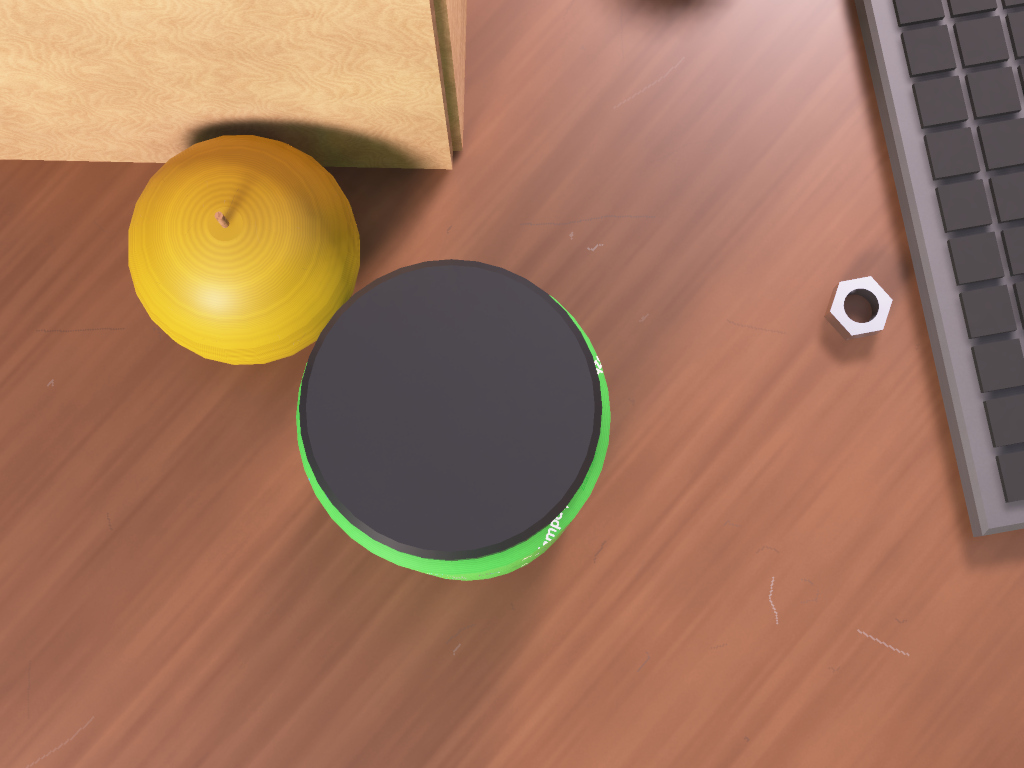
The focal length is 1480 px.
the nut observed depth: 516 mm
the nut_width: 21 mm
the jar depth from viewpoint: 366 mm
